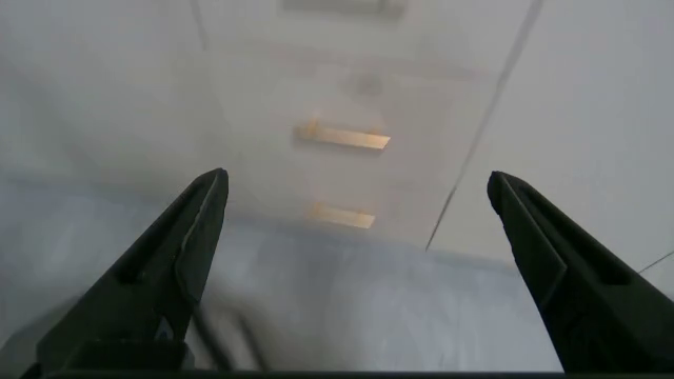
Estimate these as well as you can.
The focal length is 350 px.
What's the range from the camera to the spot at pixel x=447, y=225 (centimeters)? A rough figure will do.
72 cm.
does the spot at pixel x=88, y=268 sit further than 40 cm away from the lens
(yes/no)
Yes.
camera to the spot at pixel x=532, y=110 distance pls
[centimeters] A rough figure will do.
48 cm.
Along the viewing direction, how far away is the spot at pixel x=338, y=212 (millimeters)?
756 mm.
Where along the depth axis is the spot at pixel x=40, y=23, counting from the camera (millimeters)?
528 mm.
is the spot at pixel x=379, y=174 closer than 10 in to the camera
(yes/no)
No.
